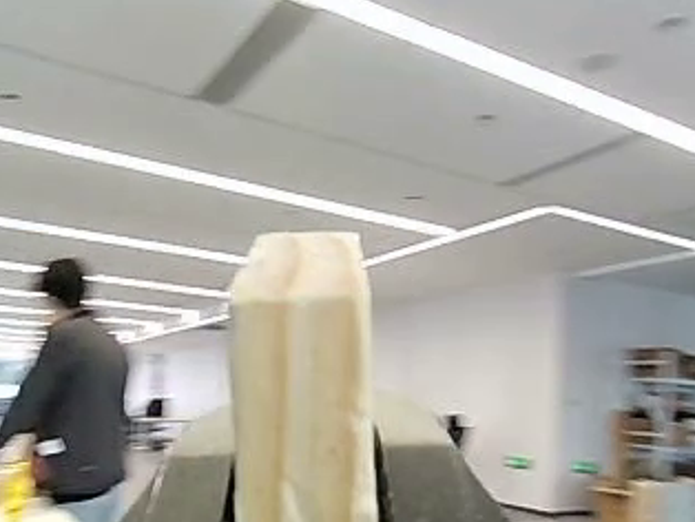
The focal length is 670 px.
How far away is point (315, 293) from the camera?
0.217 ft

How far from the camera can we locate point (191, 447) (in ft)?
0.247

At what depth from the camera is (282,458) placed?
2.52 inches

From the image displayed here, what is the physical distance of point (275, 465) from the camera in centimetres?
6.4

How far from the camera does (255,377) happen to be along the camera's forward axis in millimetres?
65
